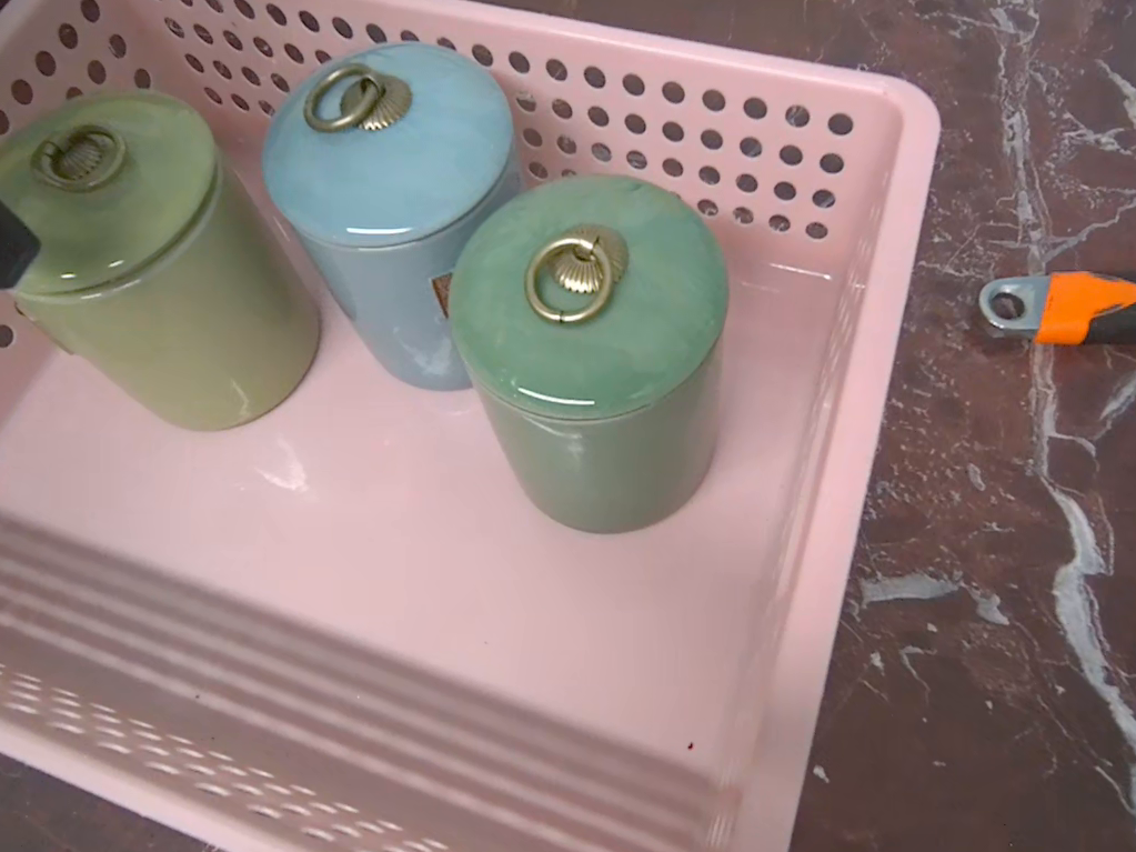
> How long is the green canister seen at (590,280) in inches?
4.2 inches
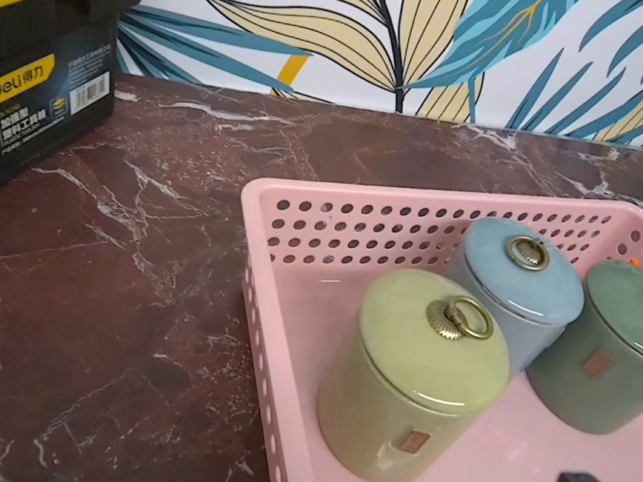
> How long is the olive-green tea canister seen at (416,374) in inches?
4.4 inches
